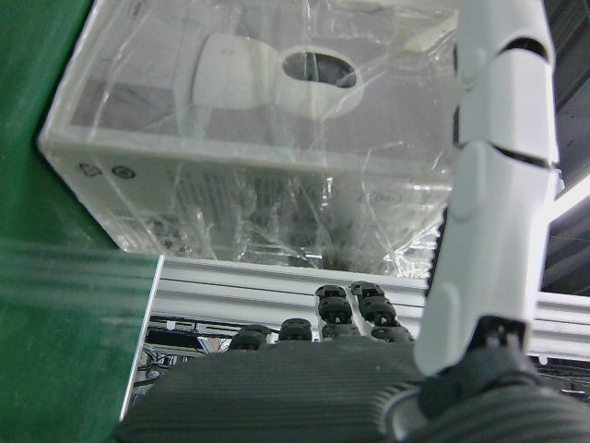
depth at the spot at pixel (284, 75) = 6.3 inches
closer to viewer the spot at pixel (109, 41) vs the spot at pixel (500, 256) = the spot at pixel (500, 256)
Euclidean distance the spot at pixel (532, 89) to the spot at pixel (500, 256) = 1.4 inches
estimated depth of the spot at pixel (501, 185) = 3.2 inches
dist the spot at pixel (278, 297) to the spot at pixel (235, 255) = 9.6 inches
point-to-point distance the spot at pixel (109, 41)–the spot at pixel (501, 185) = 5.4 inches
